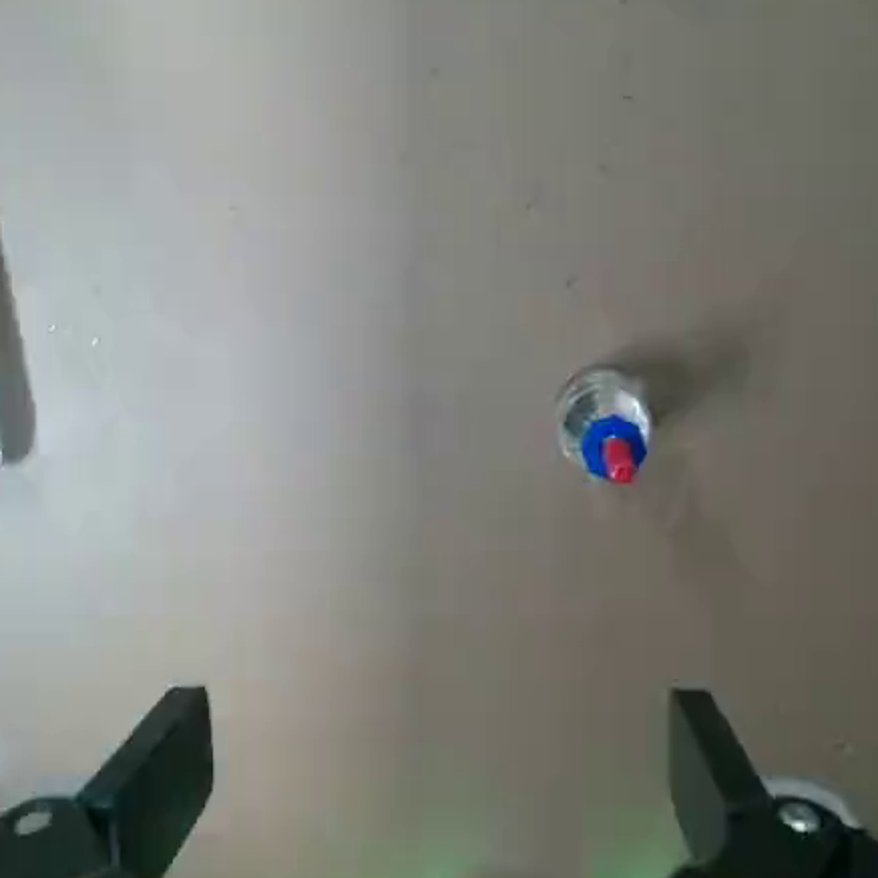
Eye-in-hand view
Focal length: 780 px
tip-to-small bottle seen at (603, 416) offset	0.073 m to the right; 0.025 m up; 0.298 m forward
